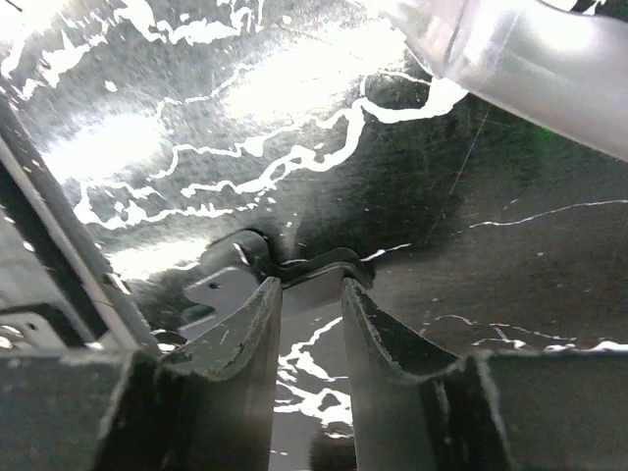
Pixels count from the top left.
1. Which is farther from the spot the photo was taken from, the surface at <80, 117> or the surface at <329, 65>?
The surface at <80, 117>.
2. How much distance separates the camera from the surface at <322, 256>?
158 millimetres.
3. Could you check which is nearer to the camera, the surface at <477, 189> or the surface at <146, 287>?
The surface at <477, 189>.
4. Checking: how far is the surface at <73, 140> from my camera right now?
161 millimetres.
